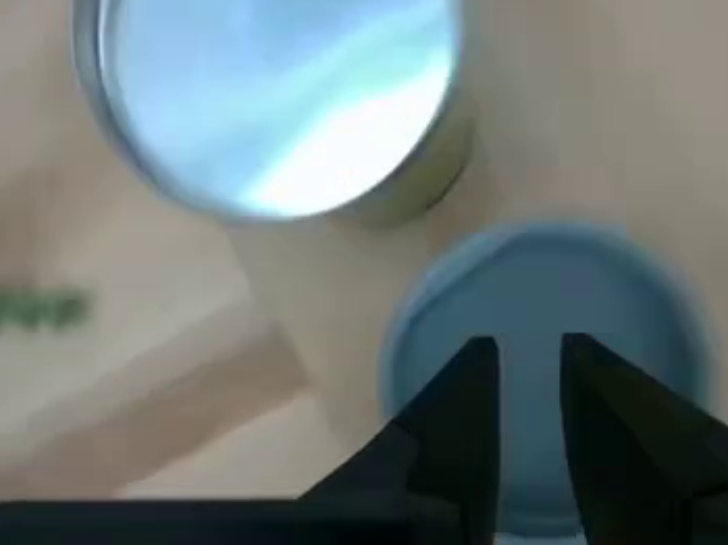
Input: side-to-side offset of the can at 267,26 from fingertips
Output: Estimate: 44 millimetres to the left.
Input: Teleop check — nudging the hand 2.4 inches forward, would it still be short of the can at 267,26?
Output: no
